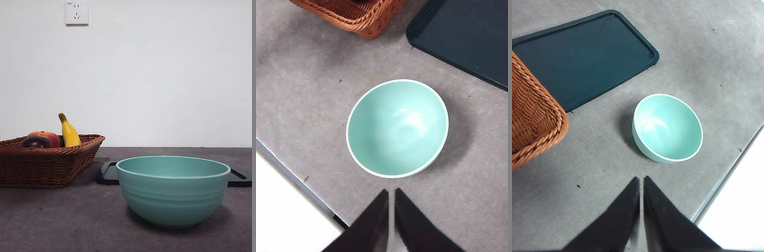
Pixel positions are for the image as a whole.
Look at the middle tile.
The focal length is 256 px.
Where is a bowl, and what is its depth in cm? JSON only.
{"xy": [397, 128], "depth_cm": 34.5}
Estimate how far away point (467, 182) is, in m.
0.301
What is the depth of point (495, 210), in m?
0.282
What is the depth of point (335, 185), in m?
0.346
